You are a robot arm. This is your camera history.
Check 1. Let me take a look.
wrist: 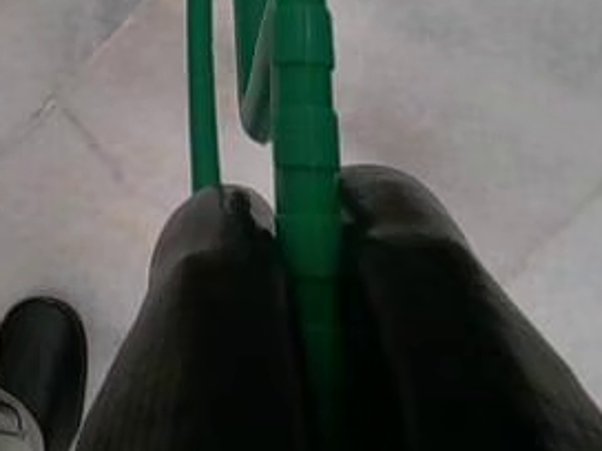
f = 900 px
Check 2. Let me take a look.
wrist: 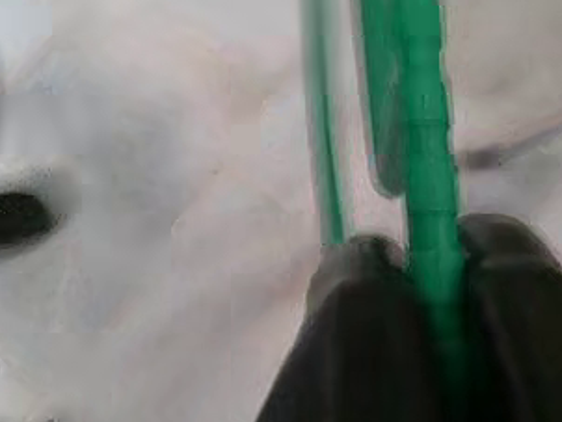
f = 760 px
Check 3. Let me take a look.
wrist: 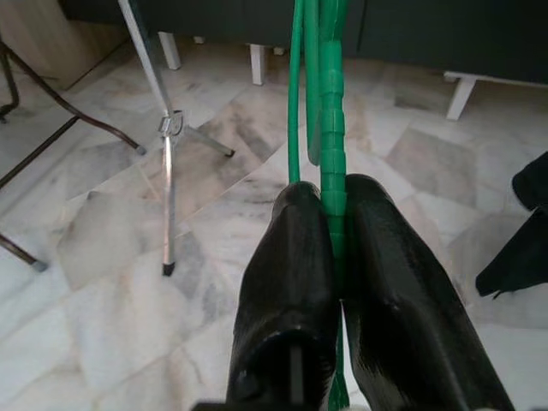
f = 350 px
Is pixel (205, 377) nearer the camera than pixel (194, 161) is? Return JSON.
{"result": true}
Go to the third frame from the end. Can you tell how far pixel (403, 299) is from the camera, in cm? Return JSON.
{"result_cm": 7}
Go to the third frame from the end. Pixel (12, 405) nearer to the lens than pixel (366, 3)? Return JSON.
{"result": true}
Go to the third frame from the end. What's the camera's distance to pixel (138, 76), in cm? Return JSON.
{"result_cm": 64}
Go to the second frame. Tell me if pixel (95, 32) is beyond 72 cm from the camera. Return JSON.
{"result": true}
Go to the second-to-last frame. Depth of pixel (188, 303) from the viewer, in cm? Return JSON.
{"result_cm": 84}
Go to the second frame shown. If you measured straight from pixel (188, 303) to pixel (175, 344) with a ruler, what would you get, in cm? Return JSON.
{"result_cm": 5}
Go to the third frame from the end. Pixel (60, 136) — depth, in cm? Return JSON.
{"result_cm": 64}
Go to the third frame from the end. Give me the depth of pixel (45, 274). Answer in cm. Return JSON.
{"result_cm": 65}
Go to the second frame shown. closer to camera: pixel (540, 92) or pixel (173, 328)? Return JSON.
{"result": "pixel (173, 328)"}
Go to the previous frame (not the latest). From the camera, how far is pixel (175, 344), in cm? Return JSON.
{"result_cm": 82}
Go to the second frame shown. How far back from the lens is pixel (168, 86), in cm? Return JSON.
{"result_cm": 93}
